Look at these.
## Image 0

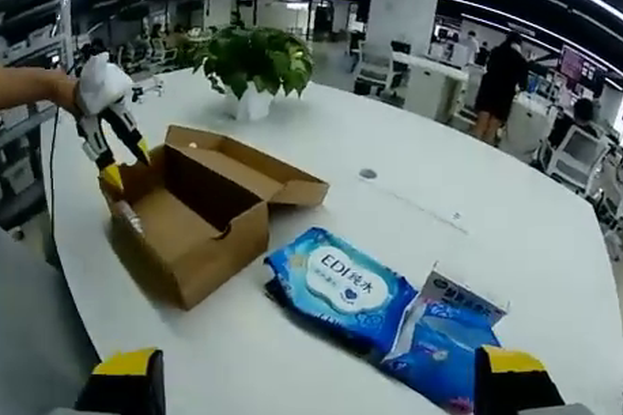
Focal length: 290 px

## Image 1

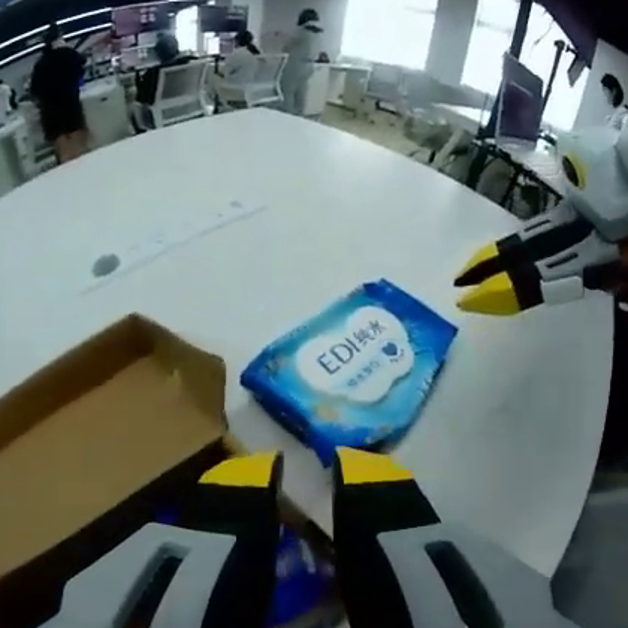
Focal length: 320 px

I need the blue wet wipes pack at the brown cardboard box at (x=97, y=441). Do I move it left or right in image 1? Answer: left
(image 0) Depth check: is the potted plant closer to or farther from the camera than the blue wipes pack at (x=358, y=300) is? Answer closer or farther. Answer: farther
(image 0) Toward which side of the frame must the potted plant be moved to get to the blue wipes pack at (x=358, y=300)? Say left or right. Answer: right
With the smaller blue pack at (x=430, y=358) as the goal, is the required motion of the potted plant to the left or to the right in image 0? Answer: right
